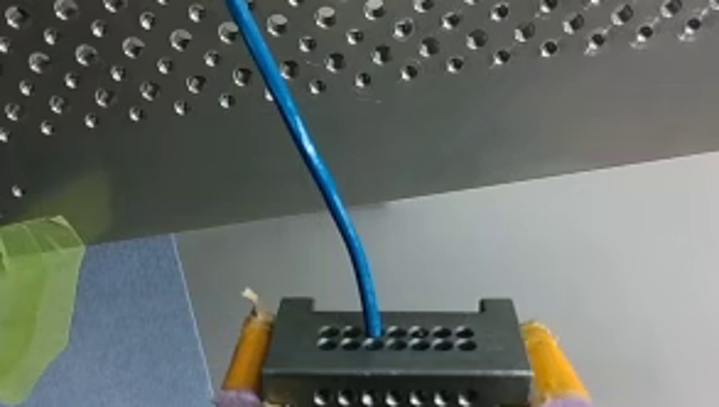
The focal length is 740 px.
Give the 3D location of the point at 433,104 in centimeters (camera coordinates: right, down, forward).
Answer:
(3.3, -4.4, 33.1)

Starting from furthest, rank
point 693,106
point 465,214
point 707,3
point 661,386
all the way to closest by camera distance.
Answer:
point 661,386, point 465,214, point 693,106, point 707,3

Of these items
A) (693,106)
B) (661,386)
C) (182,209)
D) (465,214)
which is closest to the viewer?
(693,106)

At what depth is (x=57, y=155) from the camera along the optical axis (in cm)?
34.3

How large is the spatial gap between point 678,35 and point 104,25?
0.782 feet

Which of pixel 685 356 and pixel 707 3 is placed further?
pixel 685 356

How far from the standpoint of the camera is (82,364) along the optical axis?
1.759 feet

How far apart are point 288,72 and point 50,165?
0.12m

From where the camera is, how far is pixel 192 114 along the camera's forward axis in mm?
331

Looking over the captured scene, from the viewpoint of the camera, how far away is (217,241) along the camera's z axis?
20.79 inches

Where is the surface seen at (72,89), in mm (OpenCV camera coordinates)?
(-122, -48, 322)

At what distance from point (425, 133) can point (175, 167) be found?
0.385 ft

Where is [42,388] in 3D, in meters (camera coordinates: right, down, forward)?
(-0.225, 0.132, 0.533)

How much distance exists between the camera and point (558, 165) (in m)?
0.35

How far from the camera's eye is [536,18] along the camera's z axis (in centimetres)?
30.7

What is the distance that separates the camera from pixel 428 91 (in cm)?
32.7

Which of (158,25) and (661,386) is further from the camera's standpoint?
(661,386)

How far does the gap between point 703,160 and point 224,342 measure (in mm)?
351

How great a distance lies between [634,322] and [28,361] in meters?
0.39

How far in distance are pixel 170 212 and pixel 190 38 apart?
0.09 m

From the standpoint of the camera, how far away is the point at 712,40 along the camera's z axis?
12.38 inches

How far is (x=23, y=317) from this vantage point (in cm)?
37.7

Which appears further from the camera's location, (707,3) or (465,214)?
(465,214)
